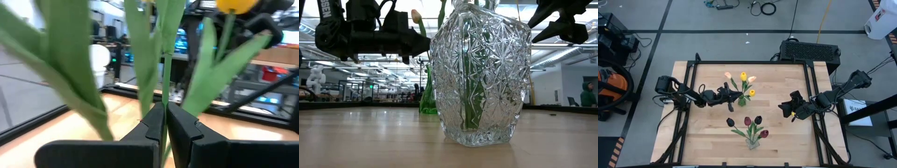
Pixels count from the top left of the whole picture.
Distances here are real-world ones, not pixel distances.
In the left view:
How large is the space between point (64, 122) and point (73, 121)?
2.4 centimetres

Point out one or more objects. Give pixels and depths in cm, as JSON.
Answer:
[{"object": "thin green stem", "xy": [166, 79], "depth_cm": 11.4}]

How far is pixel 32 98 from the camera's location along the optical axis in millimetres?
2471

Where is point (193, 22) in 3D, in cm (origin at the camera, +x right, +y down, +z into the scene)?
(17.3, -25.2, 60.2)

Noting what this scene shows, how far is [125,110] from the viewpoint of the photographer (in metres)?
0.531

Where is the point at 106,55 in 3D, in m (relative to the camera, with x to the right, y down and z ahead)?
(-0.788, -0.537, 2.678)

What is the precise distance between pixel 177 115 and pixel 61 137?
0.367 meters

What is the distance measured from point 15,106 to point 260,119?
287.0cm

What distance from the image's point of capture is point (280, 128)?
53.7 cm

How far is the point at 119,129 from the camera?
41.0 cm

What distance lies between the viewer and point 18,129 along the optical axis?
337 millimetres

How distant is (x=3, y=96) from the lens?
242.3 centimetres

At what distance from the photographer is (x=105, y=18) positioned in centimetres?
413.2

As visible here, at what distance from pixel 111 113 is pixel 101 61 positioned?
7.724 feet

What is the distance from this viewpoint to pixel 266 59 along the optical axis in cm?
197.5

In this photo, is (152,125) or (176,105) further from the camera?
(176,105)

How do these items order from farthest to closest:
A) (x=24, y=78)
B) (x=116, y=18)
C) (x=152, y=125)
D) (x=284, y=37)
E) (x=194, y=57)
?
(x=116, y=18) > (x=24, y=78) > (x=194, y=57) > (x=284, y=37) > (x=152, y=125)

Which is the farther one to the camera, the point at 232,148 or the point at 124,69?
the point at 124,69
